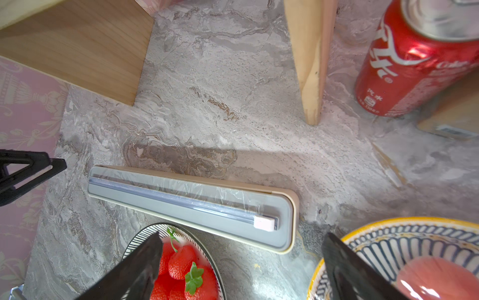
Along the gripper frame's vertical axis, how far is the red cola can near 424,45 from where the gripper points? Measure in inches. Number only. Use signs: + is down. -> -3.7
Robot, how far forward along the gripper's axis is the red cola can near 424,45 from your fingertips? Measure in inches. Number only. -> 2.0
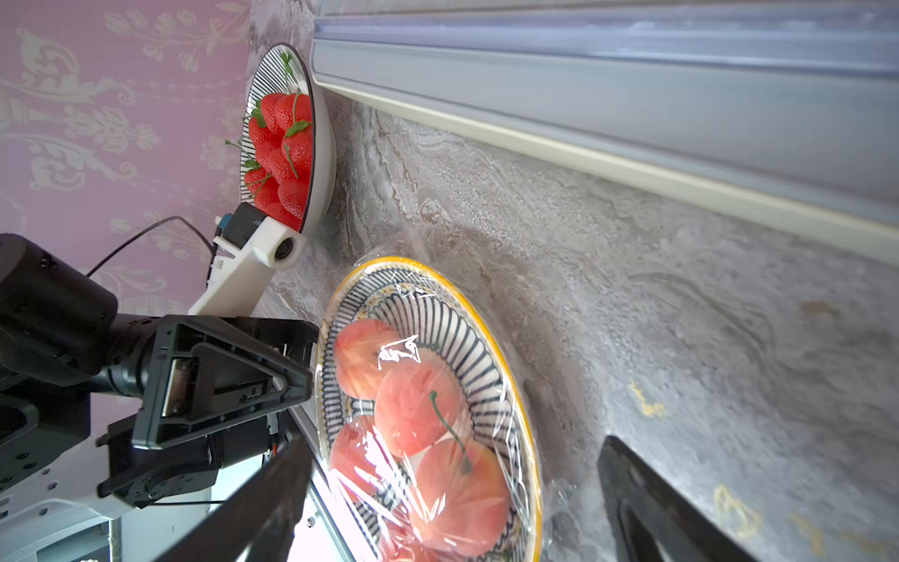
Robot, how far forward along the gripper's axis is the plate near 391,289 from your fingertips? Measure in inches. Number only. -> 5.1
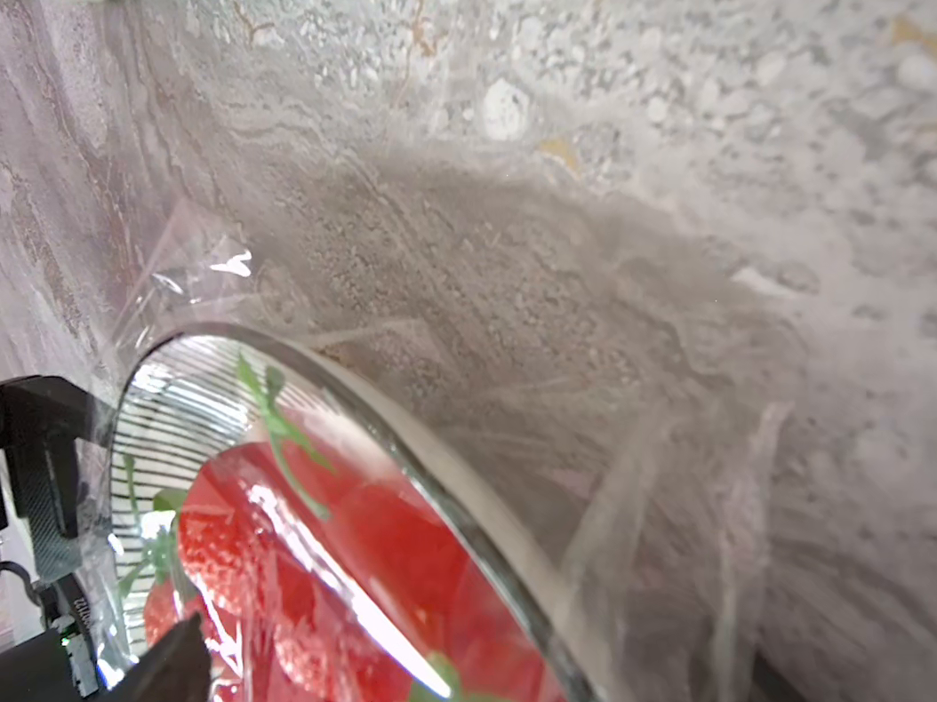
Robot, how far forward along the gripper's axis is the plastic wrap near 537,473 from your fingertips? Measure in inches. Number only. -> 1.3
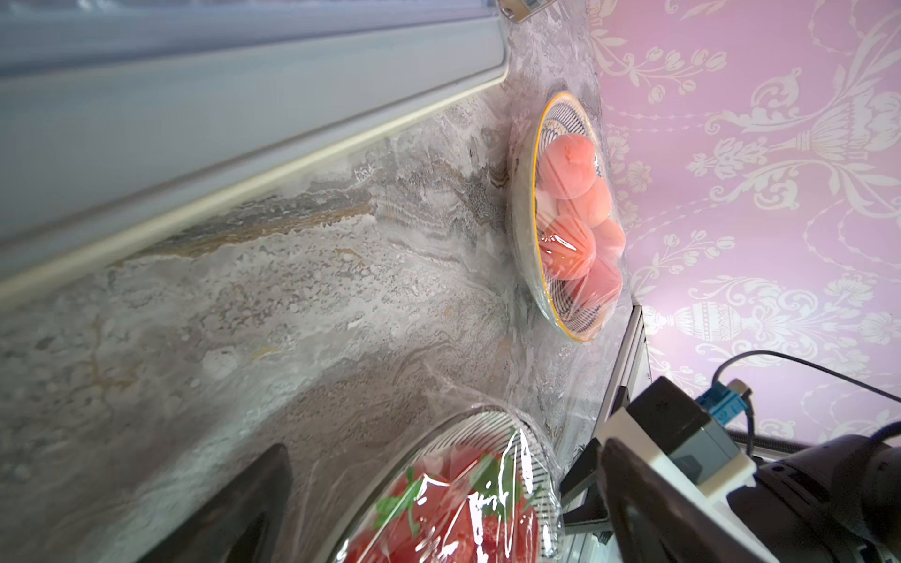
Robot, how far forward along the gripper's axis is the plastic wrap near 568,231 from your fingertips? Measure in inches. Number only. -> 6.5
